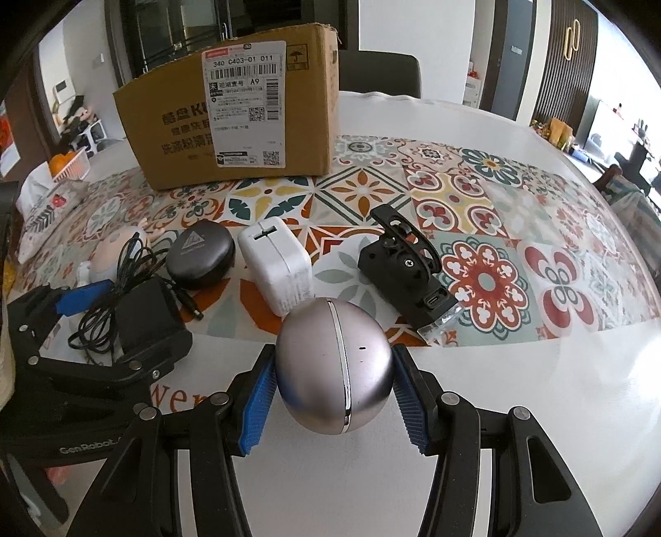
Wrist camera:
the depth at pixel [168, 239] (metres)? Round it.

Pixel [168, 239] has a depth from the camera of 0.20 metres.

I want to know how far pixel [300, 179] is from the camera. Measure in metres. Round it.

The camera sees pixel [300, 179] at a depth of 0.24 metres.

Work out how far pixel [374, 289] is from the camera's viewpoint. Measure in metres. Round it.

Measured from the camera, pixel [374, 289] is 0.16 metres away.

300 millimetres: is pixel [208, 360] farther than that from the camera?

No

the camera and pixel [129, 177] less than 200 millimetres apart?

No

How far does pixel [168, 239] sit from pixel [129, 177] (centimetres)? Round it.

distance from pixel [129, 177] to pixel [168, 239] is roughly 27 centimetres

